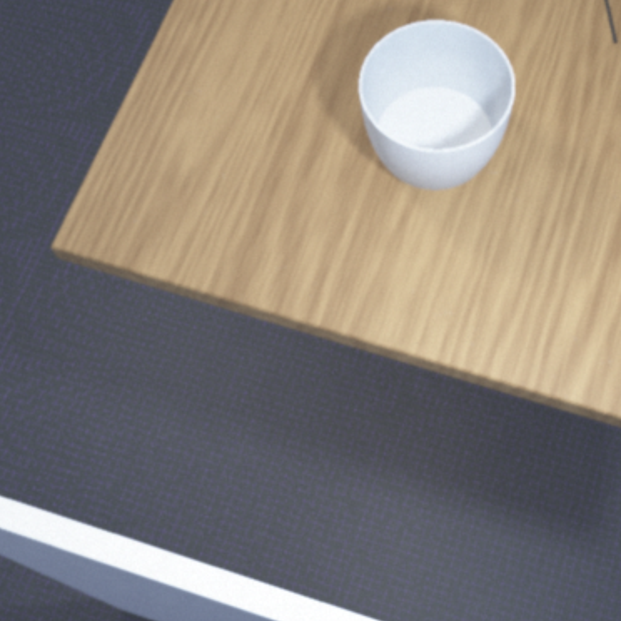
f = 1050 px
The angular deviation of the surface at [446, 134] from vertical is 90°.
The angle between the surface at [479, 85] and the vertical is 12°.
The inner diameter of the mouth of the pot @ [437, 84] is 149mm.
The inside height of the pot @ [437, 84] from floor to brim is 96mm.
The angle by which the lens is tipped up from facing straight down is 23°.
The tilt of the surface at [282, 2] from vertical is 90°.
